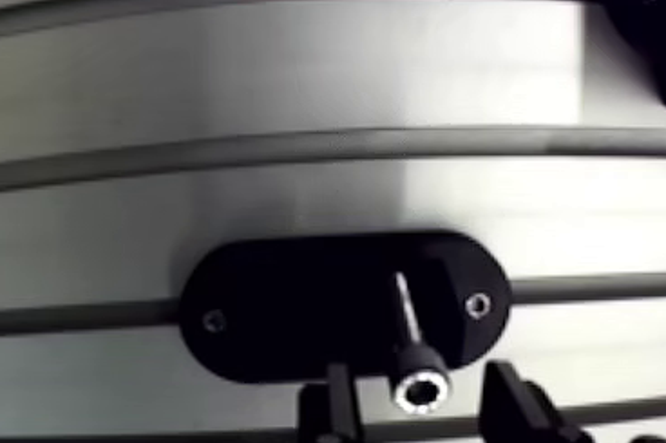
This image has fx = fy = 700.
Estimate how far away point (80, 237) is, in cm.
21.4
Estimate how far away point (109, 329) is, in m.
0.23
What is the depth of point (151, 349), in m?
0.23
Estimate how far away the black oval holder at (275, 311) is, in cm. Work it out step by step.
Actual span ~ 10.4 cm
Edge pixels: (179, 316), (511, 298)
Apparent span = sqrt((511 - 179)**2 + (316 - 298)**2) = 332 px
Depth = focal length * actual span / apparent span = 700 * 10.4 / 332 = 21.9 cm
